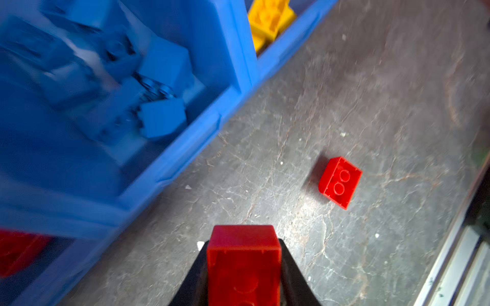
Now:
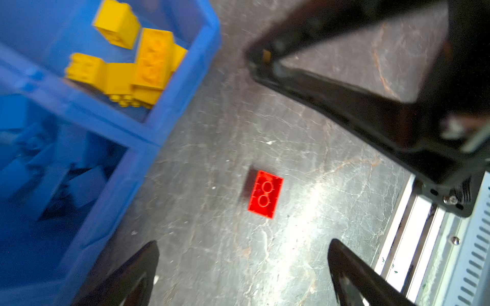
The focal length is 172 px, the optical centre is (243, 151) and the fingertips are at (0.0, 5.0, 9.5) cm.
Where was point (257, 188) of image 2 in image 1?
[335, 174]
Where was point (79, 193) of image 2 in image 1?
[151, 122]
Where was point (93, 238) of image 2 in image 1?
[165, 175]
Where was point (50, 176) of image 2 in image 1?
[122, 92]
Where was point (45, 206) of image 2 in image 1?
[105, 126]
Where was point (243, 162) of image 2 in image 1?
[315, 145]
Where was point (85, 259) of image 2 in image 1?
[151, 196]
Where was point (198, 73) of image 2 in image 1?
[300, 40]
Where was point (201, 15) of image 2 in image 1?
out of view
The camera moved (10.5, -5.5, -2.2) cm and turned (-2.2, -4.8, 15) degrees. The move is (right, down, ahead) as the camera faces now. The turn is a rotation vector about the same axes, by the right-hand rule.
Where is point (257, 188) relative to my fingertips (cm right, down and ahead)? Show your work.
Same point in image 1: (335, 174)
Lens distortion: small
Corrected for the turn = (335, 174) rotated by (2.2, 4.8, -15) degrees = (356, 141)
Disparity in x = 356 - 257 = 99 px
Pixels from centre = 356 - 243 = 113 px
Depth = (focal length * move right - pixels from centre * move ahead) / disparity = (172 * 10.5 - 113 * (-2.2)) / 99 = (1806 - (-248.6)) / 99 = 2054.6 / 99 = 20.8 cm
Right of the camera ≈ 1.8 cm
Down from the camera ≈ 4.2 cm
Offset = (right, down, depth) - fingertips = (1.8, 4.2, 20.8) - (0.0, 5.0, 9.5) = (1.8, -0.8, 11.3) cm
Between the fingers? no
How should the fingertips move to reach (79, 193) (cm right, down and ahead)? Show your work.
Same point in image 1: (151, 122)
Lens distortion: small
Corrected for the turn = (151, 122) rotated by (2.2, 4.8, -15) degrees = (163, 139)
Disparity in x = 163 - 79 = 84 px
Pixels from centre = 163 - 243 = -80 px
Depth = (focal length * move right - pixels from centre * move ahead) / disparity = (172 * 10.5 - (-80) * (-2.2)) / 84 = (1806 - 176) / 84 = 1630 / 84 = 19.4 cm
Right of the camera ≈ -18.6 cm
Down from the camera ≈ 4.5 cm
Offset = (right, down, depth) - fingertips = (-18.6, 4.5, 19.4) - (0.0, 5.0, 9.5) = (-18.6, -0.5, 9.9) cm
Between the fingers? no
